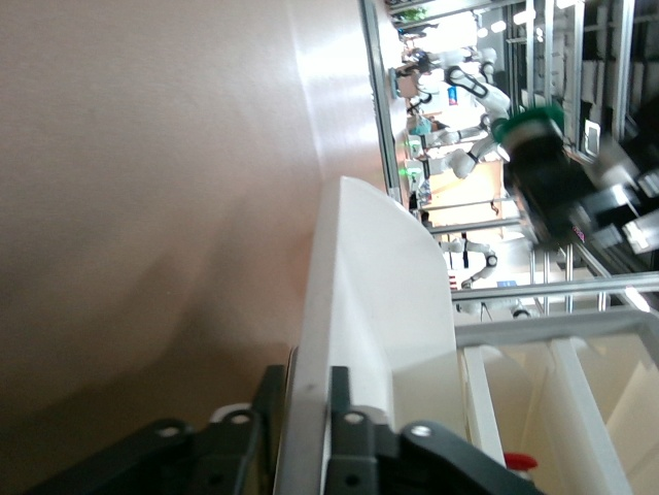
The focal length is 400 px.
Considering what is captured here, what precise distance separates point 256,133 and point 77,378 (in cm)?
23.9

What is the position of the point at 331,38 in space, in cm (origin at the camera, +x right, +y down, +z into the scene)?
(-0.3, -37.8, 70.4)

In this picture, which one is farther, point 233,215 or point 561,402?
point 561,402

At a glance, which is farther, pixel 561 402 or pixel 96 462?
pixel 561 402

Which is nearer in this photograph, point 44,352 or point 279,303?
point 44,352

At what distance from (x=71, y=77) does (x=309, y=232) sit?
0.992ft

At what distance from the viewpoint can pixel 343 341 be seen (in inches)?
8.88

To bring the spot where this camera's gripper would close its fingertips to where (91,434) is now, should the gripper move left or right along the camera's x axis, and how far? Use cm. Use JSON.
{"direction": "left", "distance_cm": 8.0}

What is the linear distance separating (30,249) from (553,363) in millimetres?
344

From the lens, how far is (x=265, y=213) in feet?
1.086

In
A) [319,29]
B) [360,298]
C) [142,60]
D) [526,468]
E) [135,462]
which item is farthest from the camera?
[319,29]

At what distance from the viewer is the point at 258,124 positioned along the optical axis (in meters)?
0.340

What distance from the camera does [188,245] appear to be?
222 millimetres

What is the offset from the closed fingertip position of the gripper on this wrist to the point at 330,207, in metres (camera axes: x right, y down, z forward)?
(0.009, -0.084, 0.037)

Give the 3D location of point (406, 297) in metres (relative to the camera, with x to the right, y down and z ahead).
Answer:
(0.052, 0.032, 0.285)

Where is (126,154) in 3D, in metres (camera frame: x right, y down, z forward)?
(-0.095, -0.045, 0.183)

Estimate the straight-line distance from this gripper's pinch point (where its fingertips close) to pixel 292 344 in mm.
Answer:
197

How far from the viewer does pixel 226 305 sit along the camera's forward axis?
0.832ft

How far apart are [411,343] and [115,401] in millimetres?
220

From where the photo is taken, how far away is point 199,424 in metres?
0.212

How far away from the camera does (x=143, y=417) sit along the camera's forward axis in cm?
17.4

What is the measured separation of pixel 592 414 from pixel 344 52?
78.1cm

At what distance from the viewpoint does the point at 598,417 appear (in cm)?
26.4

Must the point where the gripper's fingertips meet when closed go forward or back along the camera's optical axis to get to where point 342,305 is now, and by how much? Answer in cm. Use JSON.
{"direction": "forward", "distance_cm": 6.4}

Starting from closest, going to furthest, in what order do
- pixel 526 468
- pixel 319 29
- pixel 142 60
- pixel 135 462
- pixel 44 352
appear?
pixel 135 462 < pixel 44 352 < pixel 142 60 < pixel 526 468 < pixel 319 29

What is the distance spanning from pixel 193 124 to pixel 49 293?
0.137 m

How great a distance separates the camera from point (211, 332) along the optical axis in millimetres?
234
